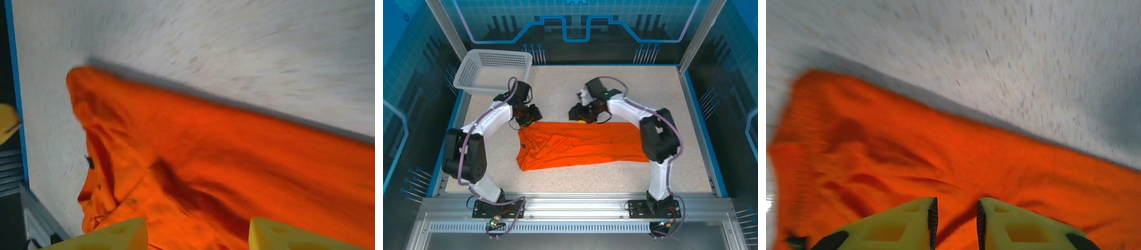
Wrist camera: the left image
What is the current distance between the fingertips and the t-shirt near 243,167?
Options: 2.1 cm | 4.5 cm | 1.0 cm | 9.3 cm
9.3 cm
